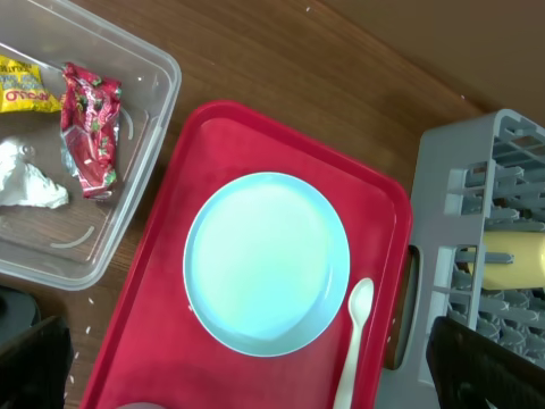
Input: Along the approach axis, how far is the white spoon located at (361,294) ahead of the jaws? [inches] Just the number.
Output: 10.4
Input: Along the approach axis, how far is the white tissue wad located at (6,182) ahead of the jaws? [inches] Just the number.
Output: 8.1
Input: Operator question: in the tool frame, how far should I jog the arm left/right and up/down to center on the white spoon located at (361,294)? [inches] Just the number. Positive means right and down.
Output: (+5.0, +8.2)
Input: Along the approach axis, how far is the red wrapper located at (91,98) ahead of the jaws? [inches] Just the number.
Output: 10.5
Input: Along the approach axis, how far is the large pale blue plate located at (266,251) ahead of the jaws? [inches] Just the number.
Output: 10.3
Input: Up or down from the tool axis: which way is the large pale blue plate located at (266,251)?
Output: down
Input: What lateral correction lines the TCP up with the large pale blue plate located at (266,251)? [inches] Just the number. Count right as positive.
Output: +0.6
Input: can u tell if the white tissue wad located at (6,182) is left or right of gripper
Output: left
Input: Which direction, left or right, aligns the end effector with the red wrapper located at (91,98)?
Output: left
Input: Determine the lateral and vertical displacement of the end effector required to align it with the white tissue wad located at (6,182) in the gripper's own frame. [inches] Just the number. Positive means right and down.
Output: (-7.9, +1.7)
